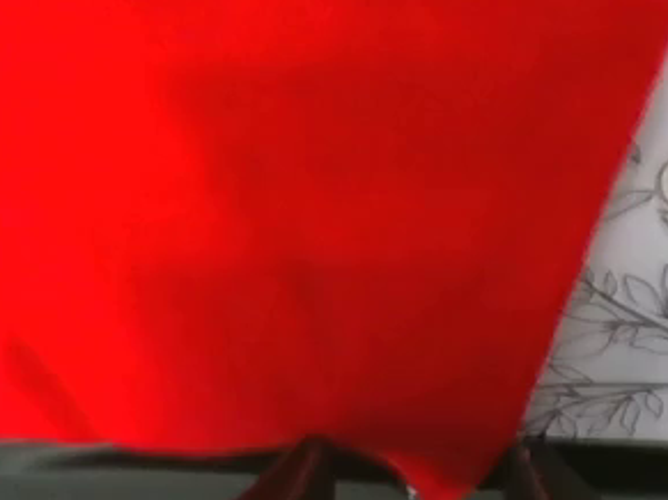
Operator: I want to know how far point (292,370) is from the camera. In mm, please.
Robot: 124 mm
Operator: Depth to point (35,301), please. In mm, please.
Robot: 129 mm
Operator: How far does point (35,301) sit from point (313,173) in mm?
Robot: 49 mm
